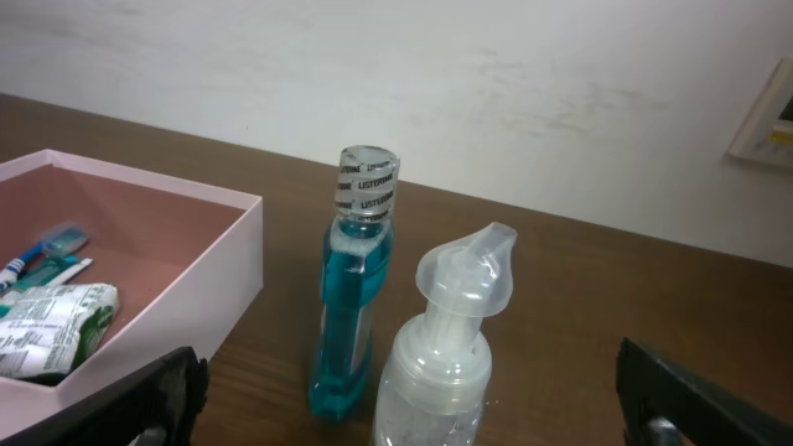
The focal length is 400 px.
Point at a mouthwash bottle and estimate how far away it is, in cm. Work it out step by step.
Pixel: (359, 236)
Edge pixels: (322, 277), (380, 288)
Apparent size = sqrt((380 - 322)^2 + (288 - 277)^2) = 59 px
True size ≈ 3.2 cm
Depth = focal length * true size / apparent size = 400 * 3.2 / 59 = 21.7 cm
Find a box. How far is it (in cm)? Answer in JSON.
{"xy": [171, 227], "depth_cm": 34.9}
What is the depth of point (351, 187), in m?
0.204
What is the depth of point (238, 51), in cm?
59.2
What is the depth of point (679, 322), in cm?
42.8
